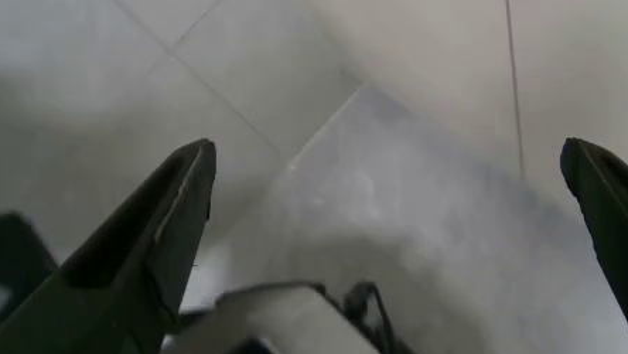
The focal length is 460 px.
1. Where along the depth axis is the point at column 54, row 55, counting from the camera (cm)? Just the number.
61.1
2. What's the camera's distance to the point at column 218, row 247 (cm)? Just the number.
103.1
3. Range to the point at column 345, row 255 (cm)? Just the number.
87.7
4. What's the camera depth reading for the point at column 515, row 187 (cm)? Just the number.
78.6
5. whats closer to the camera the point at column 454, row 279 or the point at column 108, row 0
point at column 108, row 0
